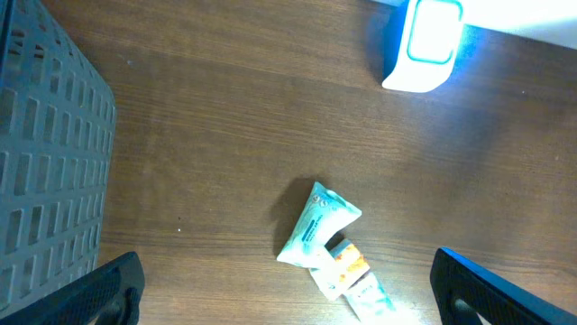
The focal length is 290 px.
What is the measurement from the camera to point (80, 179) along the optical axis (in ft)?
0.927

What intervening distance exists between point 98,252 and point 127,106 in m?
0.200

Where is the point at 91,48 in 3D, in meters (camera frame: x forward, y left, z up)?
(0.399, 0.274, 0.159)

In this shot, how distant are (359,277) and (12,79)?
434 mm

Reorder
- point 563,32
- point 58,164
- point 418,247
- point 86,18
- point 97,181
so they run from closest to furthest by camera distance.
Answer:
1. point 58,164
2. point 97,181
3. point 86,18
4. point 418,247
5. point 563,32

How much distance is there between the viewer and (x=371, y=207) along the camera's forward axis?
1.516 ft

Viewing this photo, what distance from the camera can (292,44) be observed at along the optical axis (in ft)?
1.479

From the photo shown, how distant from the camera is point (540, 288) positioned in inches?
20.20

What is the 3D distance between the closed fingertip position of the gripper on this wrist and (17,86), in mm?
197

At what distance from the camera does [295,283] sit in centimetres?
43.4

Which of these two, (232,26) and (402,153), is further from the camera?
(402,153)

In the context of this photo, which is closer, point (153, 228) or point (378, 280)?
point (153, 228)

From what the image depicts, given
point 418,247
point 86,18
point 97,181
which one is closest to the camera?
point 97,181

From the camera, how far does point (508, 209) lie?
1.671 feet

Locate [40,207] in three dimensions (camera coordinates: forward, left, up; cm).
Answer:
(21.4, 18.5, -3.2)

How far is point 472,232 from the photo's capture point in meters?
0.494

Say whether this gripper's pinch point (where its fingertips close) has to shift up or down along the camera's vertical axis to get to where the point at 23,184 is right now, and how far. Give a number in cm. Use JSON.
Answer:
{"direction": "up", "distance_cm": 2.0}

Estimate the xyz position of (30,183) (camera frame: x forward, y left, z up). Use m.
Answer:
(0.197, 0.177, -0.014)

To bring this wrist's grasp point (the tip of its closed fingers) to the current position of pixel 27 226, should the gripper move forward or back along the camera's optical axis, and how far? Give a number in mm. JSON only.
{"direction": "forward", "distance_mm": 105}

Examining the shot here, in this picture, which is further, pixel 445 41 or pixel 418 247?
pixel 418 247

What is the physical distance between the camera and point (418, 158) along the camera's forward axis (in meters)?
0.482

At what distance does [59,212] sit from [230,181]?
21.1 centimetres

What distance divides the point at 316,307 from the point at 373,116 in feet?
1.013

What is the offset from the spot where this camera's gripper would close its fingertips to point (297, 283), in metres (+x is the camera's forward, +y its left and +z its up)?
(0.339, -0.011, -0.145)

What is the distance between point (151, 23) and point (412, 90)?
1.355 feet

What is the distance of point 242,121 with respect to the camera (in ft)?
1.417

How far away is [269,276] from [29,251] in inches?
11.39
